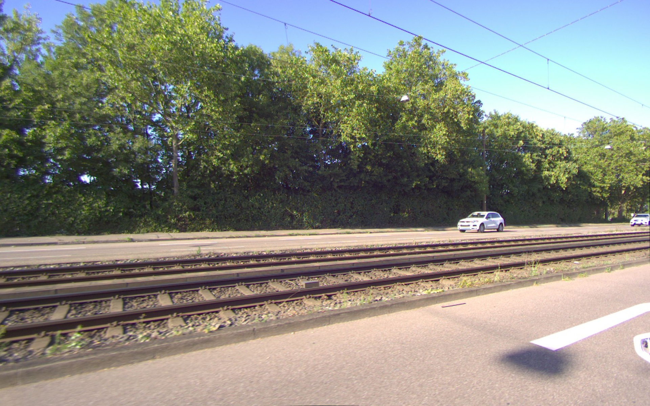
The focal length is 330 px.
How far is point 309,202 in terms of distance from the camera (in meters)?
28.5

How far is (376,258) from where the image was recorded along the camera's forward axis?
9.11 m

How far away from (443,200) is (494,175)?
1133 centimetres

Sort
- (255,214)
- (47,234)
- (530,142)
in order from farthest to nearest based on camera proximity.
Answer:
1. (530,142)
2. (255,214)
3. (47,234)

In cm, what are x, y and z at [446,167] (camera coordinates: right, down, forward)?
(1253, -379, 3498)

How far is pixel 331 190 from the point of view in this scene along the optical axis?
98.3 ft

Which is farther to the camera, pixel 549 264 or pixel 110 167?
pixel 110 167

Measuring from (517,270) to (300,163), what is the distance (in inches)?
902

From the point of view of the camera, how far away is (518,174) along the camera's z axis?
4633 centimetres

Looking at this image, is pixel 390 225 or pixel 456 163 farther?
pixel 456 163

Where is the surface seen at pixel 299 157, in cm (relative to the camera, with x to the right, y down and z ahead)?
(-244, -393, 2862)

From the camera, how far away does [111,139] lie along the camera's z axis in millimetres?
20255

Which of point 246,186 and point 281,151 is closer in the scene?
point 281,151

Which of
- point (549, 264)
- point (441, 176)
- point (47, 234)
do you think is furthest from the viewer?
point (441, 176)

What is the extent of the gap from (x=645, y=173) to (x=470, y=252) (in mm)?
71516

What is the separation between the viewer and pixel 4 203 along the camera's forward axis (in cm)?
1833

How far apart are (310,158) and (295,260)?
23646mm

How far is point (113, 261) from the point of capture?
8.52 meters

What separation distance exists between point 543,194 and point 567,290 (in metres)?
51.8

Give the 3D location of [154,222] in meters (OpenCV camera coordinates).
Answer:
(-11.46, 1.09, 22.07)

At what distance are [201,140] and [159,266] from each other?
19.5m

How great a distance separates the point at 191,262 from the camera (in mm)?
8922

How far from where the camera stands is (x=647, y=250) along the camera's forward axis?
40.0 ft
